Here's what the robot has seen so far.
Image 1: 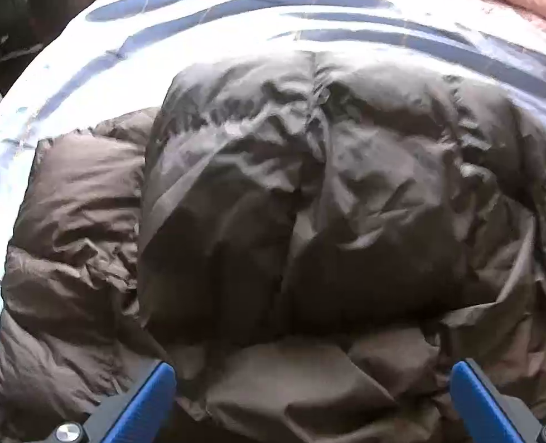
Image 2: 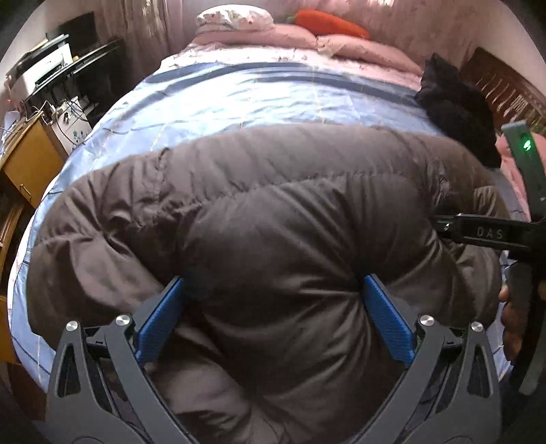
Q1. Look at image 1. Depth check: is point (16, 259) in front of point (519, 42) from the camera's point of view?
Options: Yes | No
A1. Yes

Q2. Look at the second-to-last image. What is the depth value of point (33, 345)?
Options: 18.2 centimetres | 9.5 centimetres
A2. 18.2 centimetres

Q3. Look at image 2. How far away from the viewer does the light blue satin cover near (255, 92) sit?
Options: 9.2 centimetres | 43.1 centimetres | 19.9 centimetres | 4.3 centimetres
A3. 43.1 centimetres

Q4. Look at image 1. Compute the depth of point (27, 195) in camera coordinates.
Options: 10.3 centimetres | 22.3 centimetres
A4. 22.3 centimetres

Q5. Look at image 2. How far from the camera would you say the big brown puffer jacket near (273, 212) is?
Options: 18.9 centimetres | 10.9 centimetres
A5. 10.9 centimetres

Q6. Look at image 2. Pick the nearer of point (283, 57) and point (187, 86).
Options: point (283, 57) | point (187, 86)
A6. point (187, 86)

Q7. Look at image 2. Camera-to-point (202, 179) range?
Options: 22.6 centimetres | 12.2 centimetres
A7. 12.2 centimetres

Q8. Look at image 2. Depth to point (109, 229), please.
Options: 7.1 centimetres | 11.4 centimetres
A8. 11.4 centimetres

